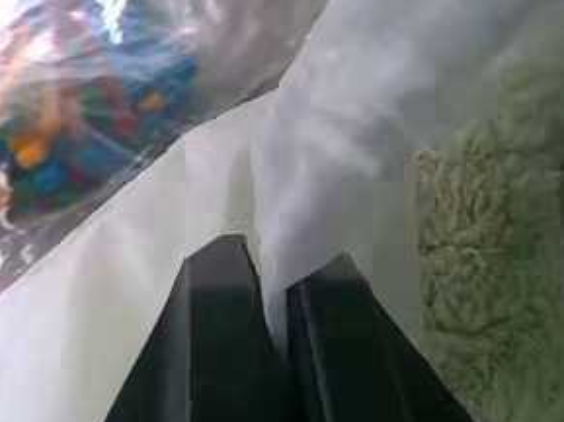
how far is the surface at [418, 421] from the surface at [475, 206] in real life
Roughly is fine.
Somewhere around 5 centimeters.
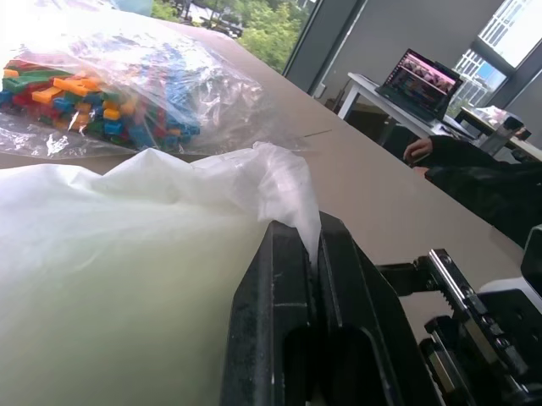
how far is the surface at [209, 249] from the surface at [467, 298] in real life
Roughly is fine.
Somewhere around 11 centimeters.
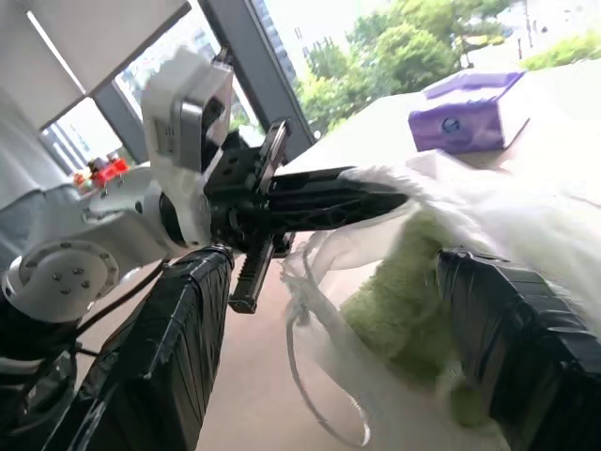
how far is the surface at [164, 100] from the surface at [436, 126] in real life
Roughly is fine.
Somewhere around 39 centimeters.
